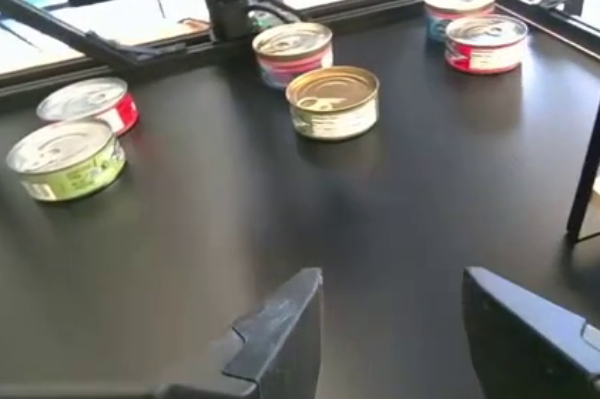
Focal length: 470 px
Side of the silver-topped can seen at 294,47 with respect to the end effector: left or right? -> Left
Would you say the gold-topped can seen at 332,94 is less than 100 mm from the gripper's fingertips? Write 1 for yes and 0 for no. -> 0
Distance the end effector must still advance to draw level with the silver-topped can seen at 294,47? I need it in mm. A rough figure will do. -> 425 mm
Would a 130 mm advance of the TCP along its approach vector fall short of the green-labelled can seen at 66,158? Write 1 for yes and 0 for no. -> 1
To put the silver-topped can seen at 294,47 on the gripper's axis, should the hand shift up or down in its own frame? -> Up
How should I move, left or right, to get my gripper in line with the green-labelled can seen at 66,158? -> Left
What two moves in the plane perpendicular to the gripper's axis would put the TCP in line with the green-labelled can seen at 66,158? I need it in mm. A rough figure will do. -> Left 249 mm, then down 38 mm
